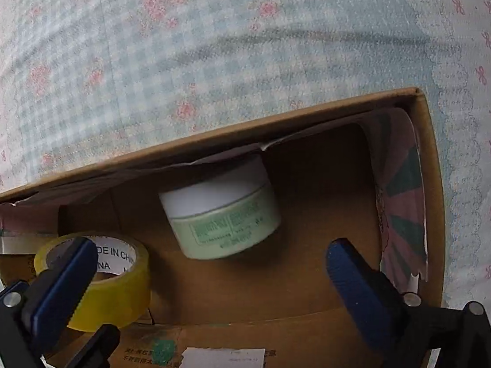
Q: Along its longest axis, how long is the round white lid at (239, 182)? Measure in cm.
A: 6.5 cm
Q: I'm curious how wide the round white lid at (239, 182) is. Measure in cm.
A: 1.6 cm
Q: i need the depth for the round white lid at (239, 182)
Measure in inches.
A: 5.7 in
